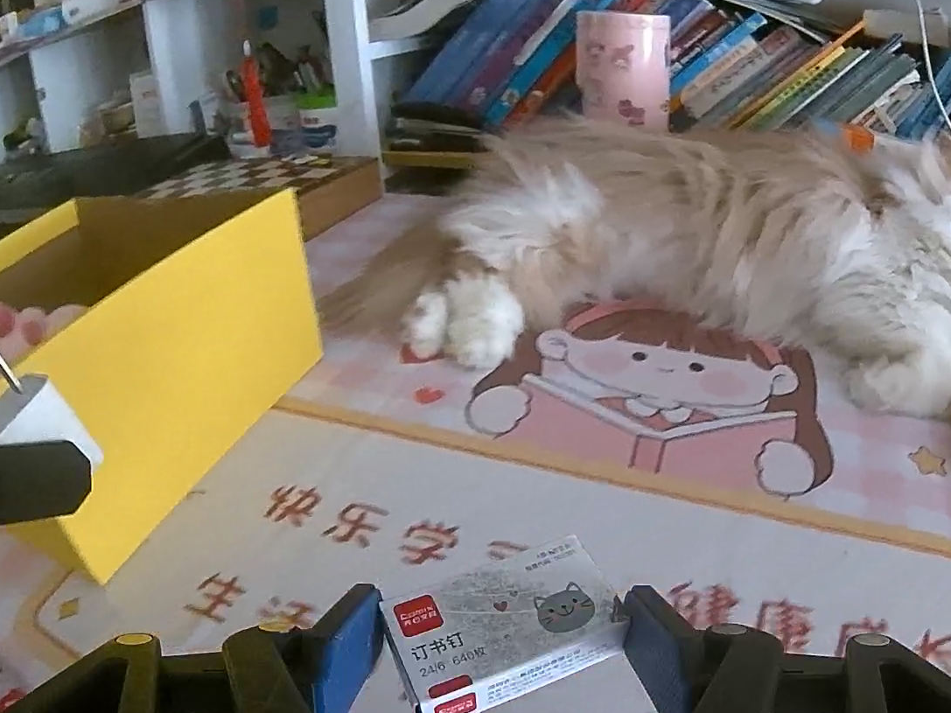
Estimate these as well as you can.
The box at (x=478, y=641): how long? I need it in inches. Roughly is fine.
about 2 inches
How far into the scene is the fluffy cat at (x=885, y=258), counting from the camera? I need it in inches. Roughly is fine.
about 14 inches
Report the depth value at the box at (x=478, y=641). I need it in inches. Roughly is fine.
about 5 inches
